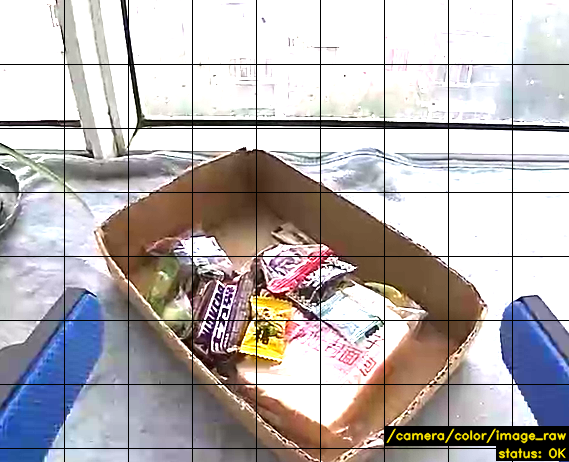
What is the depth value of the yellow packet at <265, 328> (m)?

Roughly 0.331 m.

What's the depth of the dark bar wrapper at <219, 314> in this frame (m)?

Roughly 0.352 m.

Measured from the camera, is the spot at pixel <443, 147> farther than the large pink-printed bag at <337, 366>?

Yes.

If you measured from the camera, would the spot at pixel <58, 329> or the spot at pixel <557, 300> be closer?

The spot at pixel <58, 329>.

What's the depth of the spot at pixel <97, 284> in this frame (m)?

Roughly 0.415 m.

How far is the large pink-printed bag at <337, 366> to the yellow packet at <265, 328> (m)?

Roughly 0.056 m.

